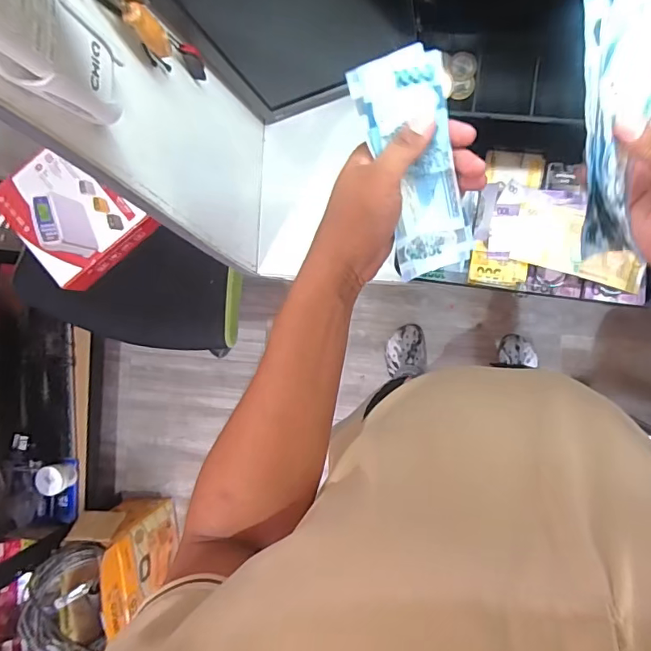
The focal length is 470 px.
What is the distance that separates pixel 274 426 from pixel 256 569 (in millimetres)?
148

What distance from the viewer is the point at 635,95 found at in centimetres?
29.5

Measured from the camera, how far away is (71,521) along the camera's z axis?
1.39 metres

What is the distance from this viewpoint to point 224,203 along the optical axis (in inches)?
21.48

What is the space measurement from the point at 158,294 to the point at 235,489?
1.27m

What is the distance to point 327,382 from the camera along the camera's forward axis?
1.243 feet

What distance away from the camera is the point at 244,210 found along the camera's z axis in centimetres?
60.1

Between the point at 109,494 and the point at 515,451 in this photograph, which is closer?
the point at 515,451

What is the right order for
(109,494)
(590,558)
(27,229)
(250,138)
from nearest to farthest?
(590,558), (250,138), (27,229), (109,494)

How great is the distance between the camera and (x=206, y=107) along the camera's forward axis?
0.48m

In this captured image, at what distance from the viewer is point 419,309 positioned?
133.8cm

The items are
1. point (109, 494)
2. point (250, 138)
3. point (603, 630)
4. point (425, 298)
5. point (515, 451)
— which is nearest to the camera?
point (603, 630)

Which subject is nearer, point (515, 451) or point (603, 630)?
point (603, 630)

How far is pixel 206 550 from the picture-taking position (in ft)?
1.16

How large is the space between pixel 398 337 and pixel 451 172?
38.97 inches

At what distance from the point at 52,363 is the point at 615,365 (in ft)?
4.99

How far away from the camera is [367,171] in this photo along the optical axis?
13.22 inches

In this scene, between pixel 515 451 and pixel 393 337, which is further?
pixel 393 337

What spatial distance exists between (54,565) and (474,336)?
125.3 centimetres

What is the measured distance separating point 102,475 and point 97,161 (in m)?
1.44

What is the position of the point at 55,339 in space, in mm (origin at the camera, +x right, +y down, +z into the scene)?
(-729, 38, 1390)

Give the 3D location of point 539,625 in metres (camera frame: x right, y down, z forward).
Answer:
(0.072, 0.101, 0.150)

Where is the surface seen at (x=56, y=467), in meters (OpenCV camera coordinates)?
(-0.720, 0.385, 1.375)
